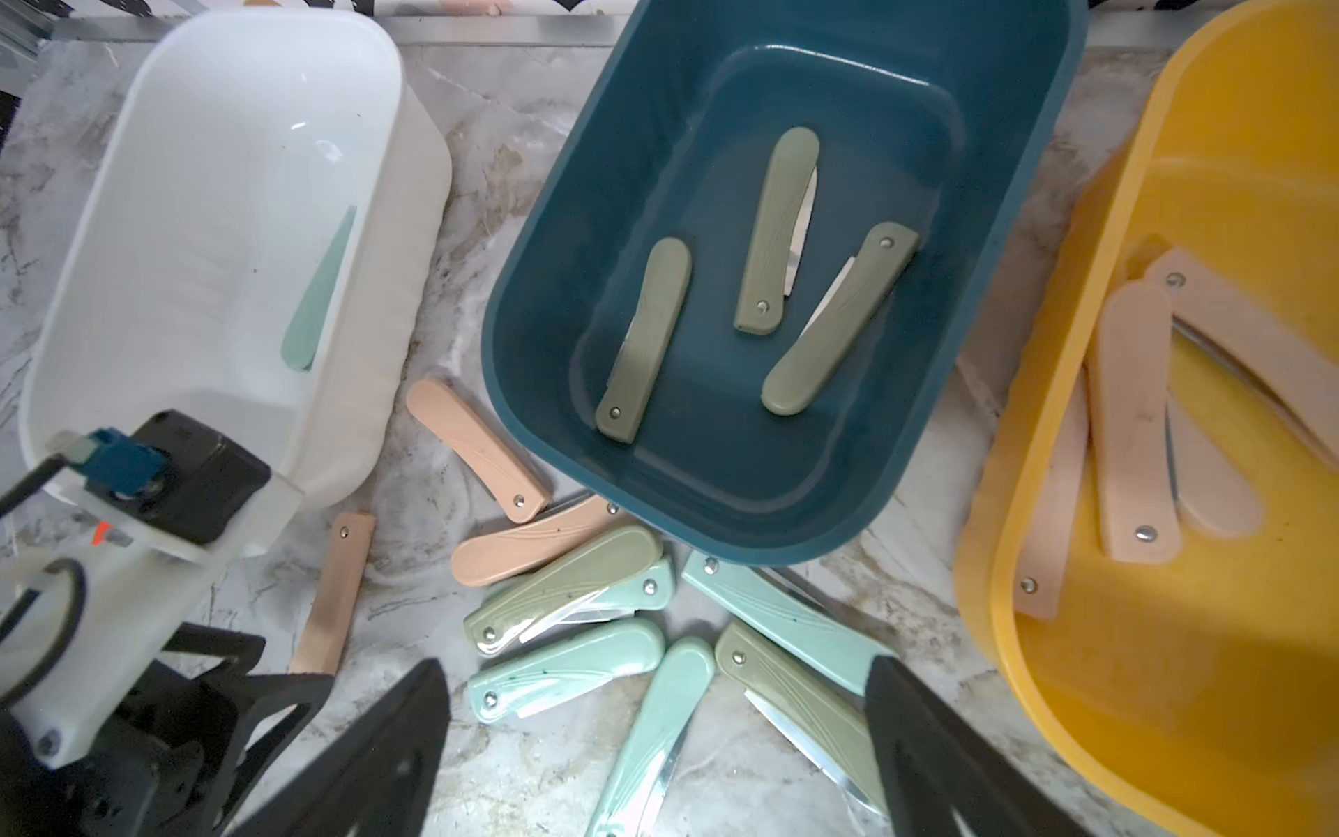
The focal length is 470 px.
From the yellow tub at pixel [1178, 675] to the mint knife at pixel [648, 757] it is 20.6 cm.
Taking its longest dimension, the green knife at pixel [537, 681] measures about 9.8 cm.
Measured from the camera, the farther of the white tub at pixel [276, 126] and the green knife at pixel [537, 681] is the white tub.
